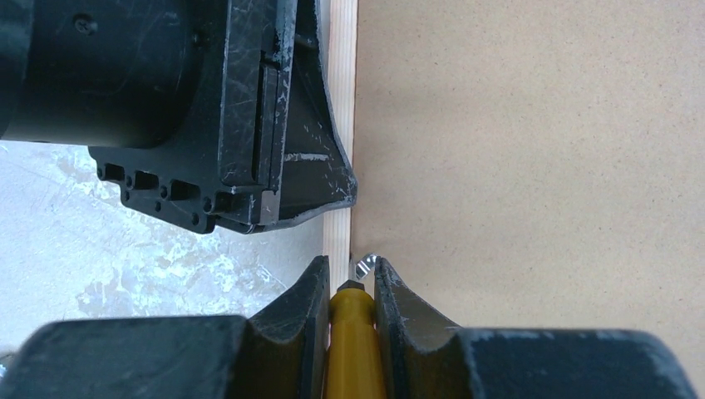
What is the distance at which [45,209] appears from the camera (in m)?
0.210

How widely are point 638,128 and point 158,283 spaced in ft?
0.936

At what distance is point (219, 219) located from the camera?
0.111m

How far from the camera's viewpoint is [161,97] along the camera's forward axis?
85 millimetres

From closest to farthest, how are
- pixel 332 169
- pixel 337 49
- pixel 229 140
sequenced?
pixel 229 140, pixel 332 169, pixel 337 49

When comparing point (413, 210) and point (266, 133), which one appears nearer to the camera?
point (266, 133)

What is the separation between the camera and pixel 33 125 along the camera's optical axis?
7.3cm

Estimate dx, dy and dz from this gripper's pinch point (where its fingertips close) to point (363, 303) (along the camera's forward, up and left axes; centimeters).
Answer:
(-3.5, -0.5, -0.3)

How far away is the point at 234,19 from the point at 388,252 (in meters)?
0.144

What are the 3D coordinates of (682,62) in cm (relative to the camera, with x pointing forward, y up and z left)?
(19.1, 7.6, -17.3)

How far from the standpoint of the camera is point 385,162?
196mm

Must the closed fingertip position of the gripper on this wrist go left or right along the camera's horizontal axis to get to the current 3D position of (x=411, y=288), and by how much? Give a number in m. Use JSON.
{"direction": "right", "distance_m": 0.031}

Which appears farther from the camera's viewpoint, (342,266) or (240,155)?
(342,266)

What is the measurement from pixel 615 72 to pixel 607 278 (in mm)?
113

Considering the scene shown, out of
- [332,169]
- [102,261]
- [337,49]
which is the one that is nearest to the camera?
[332,169]

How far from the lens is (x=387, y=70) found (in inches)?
7.58

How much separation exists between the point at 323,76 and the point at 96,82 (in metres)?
0.073

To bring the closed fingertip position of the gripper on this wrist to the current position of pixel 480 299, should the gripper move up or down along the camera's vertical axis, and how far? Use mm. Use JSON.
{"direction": "down", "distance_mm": 27}

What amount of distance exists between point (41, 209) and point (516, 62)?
283 millimetres

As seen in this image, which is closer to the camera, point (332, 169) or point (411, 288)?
point (332, 169)

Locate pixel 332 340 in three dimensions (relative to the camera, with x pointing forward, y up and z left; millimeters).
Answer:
(100, -38, 7)

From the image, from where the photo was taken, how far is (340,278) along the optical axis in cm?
19.3

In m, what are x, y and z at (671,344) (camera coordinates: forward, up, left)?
(0.202, -0.079, -0.176)

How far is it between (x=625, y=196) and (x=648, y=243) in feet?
0.097

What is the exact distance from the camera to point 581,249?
0.199 meters

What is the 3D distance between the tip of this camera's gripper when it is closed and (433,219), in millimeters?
68

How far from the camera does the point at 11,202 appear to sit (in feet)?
0.689
